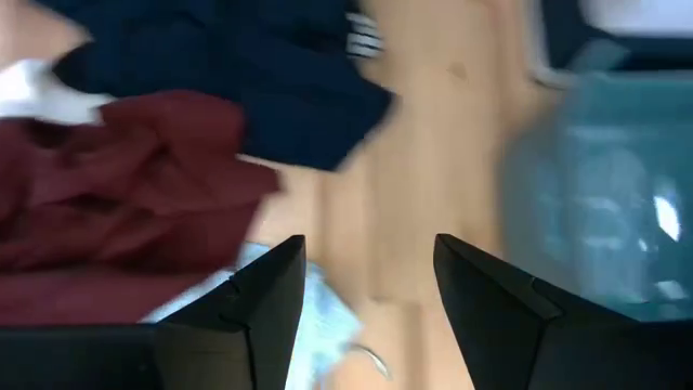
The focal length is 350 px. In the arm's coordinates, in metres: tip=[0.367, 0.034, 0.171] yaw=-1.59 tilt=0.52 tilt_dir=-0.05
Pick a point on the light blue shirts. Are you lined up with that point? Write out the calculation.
Light blue shirts: pixel (314, 309)
Going straight down, the gripper lands at: (352, 251)
Offset right in the picture ≈ -0.029 m
Offset up in the picture ≈ -0.043 m
Picture right, in the arm's axes = (cos(yaw), sin(yaw)) = (cos(-1.59), sin(-1.59)) = (-0.019, -1.000)
Picture up, in the arm's axes = (-sin(yaw), cos(yaw)) = (1.000, -0.019)
Move = offset right × picture right + offset up × picture up = -0.029 × (-0.019, -1.000) + (-0.043) × (1.000, -0.019) = (-0.042, 0.030) m
Target = tip + move = (0.367, 0.034) + (-0.042, 0.030) = (0.325, 0.064) m
Distance to move = √((-0.042)² + 0.030²) = 0.052 m
Lined up (within 0.02 m)? 0.052 ≥ 0.02, so no
